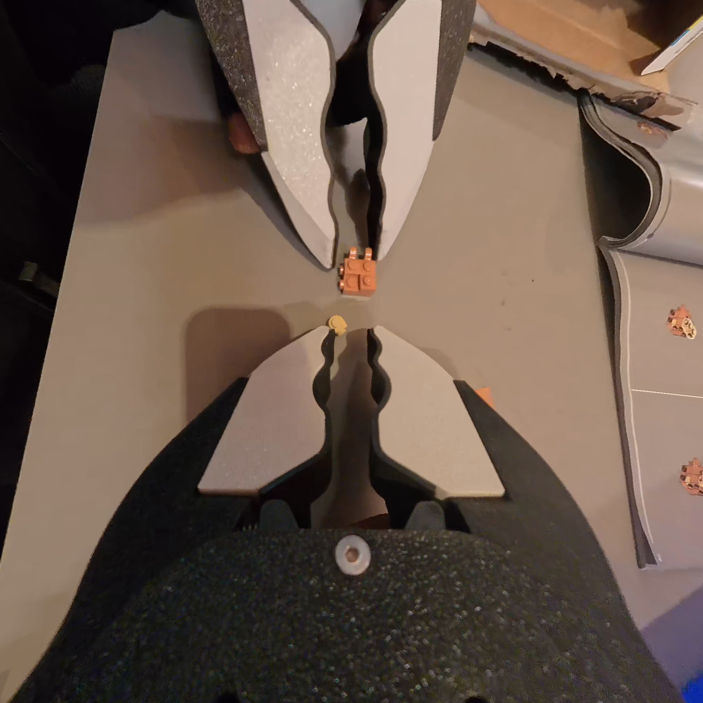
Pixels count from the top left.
> Where along the depth axis is the point at x=638, y=464, counting from the camera?
A. 17 centimeters
B. 10 centimeters
C. 29 centimeters
A. 17 centimeters
> Which is further into the scene, the point at x=216, y=369 or the point at x=640, y=458?
A. the point at x=216, y=369
B. the point at x=640, y=458
B. the point at x=640, y=458
> Work out how far the point at x=157, y=134 is from the camera's viewpoint.
A. 23 centimeters
B. 10 centimeters
C. 15 centimeters
D. 7 centimeters
C. 15 centimeters
> Report the depth value at the point at x=64, y=147.
A. 14 centimeters
B. 4 centimeters
C. 6 centimeters
D. 9 centimeters
A. 14 centimeters
